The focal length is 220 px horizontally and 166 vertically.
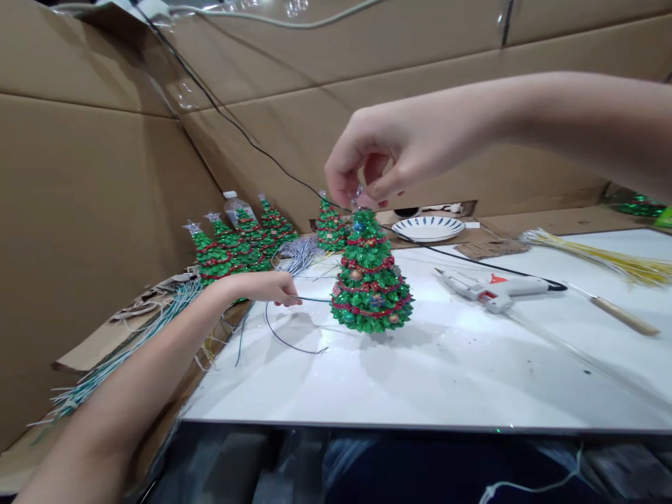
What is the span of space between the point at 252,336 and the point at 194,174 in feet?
1.803

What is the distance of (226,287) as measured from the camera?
255mm

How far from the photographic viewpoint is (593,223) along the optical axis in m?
0.477

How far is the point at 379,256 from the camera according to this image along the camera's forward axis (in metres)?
0.206

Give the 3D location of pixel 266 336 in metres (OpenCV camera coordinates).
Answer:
(-0.106, 0.172, 0.339)

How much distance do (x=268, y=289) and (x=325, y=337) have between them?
12.6 cm

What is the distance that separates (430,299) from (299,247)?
0.366 m

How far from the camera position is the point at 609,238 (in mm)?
488

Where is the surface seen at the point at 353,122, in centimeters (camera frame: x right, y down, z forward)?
(1.1, -10.0, 13.0)

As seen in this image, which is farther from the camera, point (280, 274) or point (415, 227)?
point (415, 227)

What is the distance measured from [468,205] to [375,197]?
58.9 centimetres

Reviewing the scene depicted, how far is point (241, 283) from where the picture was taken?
0.863 ft

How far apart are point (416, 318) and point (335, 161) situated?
296mm

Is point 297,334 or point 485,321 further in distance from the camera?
point 297,334

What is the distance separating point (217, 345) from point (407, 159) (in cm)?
39.7

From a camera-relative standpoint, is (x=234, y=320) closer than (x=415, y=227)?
Yes

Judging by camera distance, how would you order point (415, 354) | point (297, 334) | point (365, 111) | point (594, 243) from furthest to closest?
1. point (594, 243)
2. point (297, 334)
3. point (415, 354)
4. point (365, 111)

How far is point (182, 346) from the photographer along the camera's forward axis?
0.235m

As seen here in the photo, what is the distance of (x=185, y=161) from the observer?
22.33 inches

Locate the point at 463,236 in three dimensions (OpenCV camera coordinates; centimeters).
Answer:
(31.9, -5.2, 53.7)

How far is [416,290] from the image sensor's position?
0.382 meters

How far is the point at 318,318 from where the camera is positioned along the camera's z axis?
355 mm

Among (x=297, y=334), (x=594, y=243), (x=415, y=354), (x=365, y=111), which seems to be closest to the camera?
(x=365, y=111)
